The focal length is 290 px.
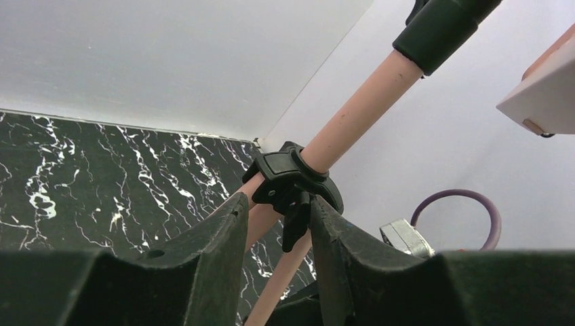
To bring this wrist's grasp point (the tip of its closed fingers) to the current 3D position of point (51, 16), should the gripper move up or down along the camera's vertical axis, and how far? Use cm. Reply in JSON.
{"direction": "up", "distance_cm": 22.9}

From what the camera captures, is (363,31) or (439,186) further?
(363,31)

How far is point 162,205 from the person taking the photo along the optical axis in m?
0.497

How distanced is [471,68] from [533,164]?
0.227m

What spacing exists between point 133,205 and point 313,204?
16.34 inches

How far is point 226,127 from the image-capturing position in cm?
79.3

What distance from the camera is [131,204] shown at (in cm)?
46.1

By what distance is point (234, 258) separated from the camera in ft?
0.361

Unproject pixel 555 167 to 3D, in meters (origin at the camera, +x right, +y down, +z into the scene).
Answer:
(0.506, 0.003, 0.536)

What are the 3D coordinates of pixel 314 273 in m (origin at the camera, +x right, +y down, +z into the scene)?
(0.068, 0.227, 0.618)

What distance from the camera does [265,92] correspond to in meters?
0.785

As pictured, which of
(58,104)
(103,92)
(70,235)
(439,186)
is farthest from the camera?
(439,186)

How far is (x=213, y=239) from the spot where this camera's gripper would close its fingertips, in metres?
0.063

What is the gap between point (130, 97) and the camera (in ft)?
1.865

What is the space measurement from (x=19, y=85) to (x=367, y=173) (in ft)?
2.296

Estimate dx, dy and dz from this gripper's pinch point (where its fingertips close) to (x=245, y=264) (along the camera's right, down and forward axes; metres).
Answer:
(-0.062, 0.157, 0.369)

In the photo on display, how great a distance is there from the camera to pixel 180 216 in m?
0.505

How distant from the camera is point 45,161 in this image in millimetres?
419

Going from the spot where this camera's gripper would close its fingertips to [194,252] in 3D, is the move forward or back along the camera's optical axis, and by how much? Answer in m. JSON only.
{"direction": "back", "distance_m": 0.072}

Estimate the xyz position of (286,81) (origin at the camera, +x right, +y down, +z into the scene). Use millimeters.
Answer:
(12, -231, 803)

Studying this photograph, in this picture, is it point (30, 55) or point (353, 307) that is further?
point (30, 55)

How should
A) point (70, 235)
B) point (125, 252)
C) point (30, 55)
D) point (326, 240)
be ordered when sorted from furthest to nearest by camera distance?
1. point (30, 55)
2. point (125, 252)
3. point (70, 235)
4. point (326, 240)

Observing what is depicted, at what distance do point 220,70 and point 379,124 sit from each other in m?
0.401

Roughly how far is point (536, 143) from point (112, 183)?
76.5cm

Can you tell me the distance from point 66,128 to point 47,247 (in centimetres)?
22.9

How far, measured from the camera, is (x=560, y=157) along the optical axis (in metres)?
0.533
